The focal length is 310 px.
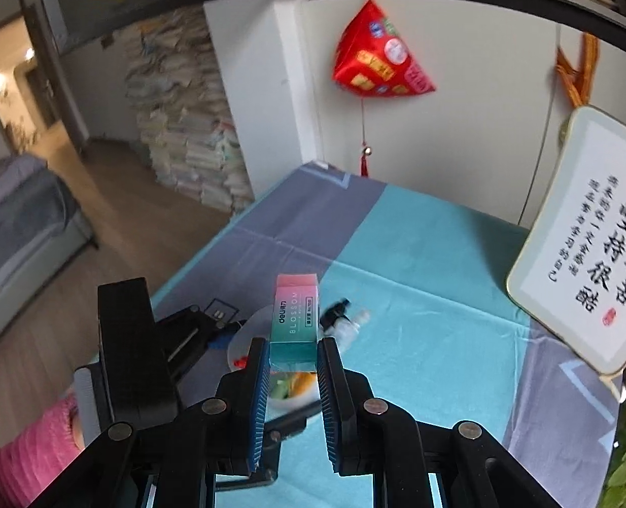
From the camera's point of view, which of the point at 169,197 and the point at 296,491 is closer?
the point at 296,491

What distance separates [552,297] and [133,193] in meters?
1.974

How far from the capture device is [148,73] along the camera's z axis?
1.019 metres

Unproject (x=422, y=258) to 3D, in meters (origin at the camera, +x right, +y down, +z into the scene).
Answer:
(0.135, 0.005, 0.371)

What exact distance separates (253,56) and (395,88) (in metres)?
0.352

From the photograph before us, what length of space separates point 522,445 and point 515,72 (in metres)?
0.549

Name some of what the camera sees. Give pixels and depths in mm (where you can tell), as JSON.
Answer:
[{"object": "pink sleeve", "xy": [36, 452]}, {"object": "framed calligraphy sign", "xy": [610, 249]}, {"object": "pink-and-teal eraser", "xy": [295, 320], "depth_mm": 129}]

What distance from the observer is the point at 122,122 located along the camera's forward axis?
2.134 metres

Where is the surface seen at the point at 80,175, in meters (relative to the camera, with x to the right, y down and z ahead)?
(-2.011, -0.718, 2.114)

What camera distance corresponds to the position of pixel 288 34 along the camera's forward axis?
0.558 metres

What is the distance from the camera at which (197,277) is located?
39.0cm

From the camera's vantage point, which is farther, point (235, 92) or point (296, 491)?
point (235, 92)

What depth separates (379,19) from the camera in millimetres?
426

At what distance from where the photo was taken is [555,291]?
0.265 m

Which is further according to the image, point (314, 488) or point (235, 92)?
point (235, 92)

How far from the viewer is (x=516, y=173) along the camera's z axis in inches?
20.31

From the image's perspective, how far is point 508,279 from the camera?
12.14 inches

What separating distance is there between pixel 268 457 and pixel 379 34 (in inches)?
22.93
